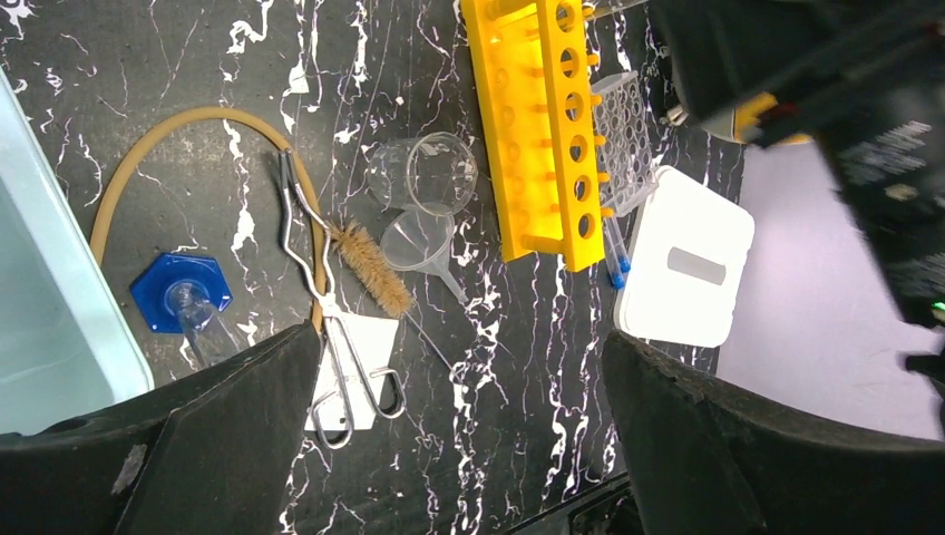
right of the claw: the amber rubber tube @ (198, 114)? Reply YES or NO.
NO
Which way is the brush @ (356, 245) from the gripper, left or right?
left
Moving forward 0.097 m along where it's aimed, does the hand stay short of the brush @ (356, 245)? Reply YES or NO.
YES
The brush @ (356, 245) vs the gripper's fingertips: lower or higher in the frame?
higher
